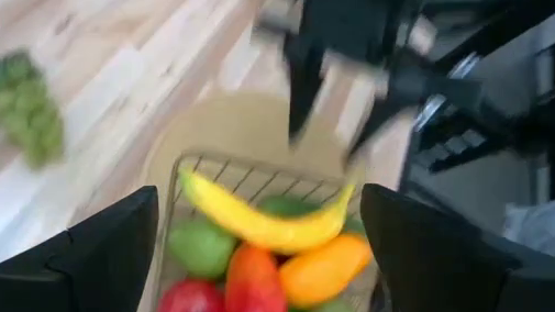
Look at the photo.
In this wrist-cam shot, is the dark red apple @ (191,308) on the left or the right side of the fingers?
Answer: left
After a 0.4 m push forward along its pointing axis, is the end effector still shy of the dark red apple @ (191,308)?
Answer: no
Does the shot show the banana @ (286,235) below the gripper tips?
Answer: yes
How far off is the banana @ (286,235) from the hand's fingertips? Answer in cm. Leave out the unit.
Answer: 27.5
